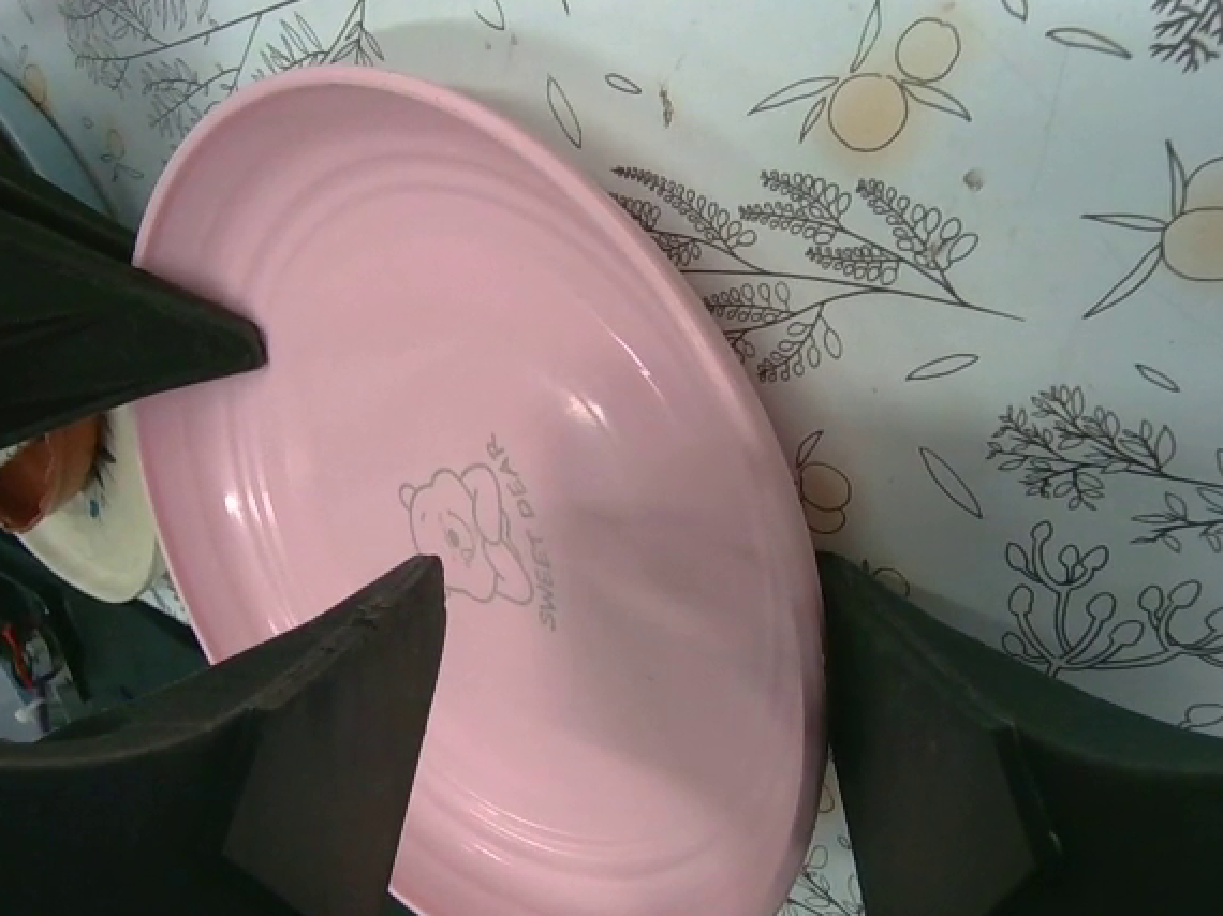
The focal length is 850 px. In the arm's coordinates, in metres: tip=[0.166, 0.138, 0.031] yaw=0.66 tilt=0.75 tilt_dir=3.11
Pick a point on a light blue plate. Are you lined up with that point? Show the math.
Light blue plate: at (16, 114)
Spot straight below the gripper: (673, 540)
Gap right in the picture ~ -0.226 m
Gap up in the picture ~ 0.071 m
Picture right, in the arm's axes = (cos(yaw), sin(yaw)) = (cos(0.66), sin(0.66)) = (0.790, 0.613)
Picture up, in the arm's axes = (-sin(yaw), cos(yaw)) = (-0.613, 0.790)
Move = gap right * picture right + gap up * picture up = -0.226 * (0.790, 0.613) + 0.071 * (-0.613, 0.790) = (-0.222, -0.082) m
Target = tip + move = (0.166, 0.138) + (-0.222, -0.082) = (-0.056, 0.056) m
Distance to move = sqrt((-0.222)**2 + (-0.082)**2) = 0.237 m
Lined up (within 0.02 m)? 0.237 >= 0.02, so no
